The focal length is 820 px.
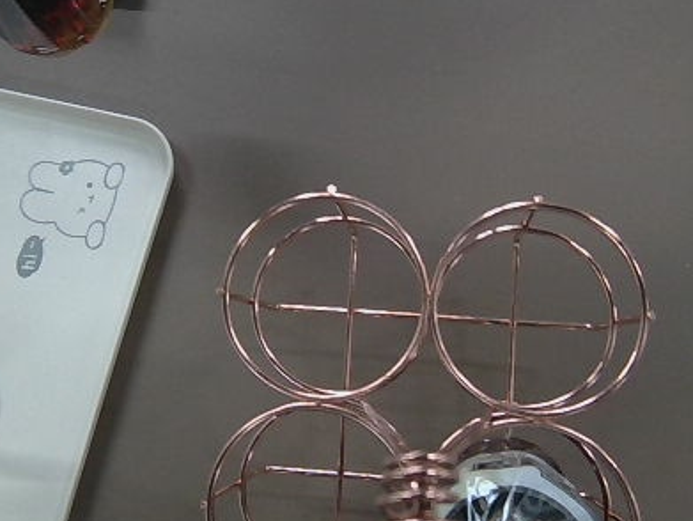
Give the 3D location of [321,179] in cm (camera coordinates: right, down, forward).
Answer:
(-1.6, -5.2, 53.4)

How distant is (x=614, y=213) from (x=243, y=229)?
0.232 meters

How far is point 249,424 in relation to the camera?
1.622ft

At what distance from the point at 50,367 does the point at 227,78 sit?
22.2cm

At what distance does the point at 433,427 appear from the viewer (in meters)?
0.488

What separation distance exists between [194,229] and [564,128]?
24.5cm

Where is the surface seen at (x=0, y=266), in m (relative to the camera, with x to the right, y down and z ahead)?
(-0.227, 0.004, 0.540)

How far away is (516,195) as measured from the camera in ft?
1.701

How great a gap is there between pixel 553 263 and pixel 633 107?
11.4cm

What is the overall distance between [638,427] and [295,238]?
0.236 meters

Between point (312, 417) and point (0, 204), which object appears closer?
point (312, 417)

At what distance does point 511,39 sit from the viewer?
54.4 centimetres

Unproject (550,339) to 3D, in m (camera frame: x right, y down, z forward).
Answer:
(0.122, 0.047, 0.494)

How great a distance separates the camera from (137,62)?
567 millimetres

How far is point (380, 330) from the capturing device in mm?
506

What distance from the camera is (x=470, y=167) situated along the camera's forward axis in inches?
20.71

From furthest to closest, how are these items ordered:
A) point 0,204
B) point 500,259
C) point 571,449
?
point 0,204, point 500,259, point 571,449

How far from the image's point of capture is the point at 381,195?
0.528m

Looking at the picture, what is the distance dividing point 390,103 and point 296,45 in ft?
0.254

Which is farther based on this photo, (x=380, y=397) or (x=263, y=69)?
(x=263, y=69)

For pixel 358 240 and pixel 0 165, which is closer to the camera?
pixel 358 240

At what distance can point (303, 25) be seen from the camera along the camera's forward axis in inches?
22.12

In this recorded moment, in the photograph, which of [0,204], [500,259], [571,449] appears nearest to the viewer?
[571,449]
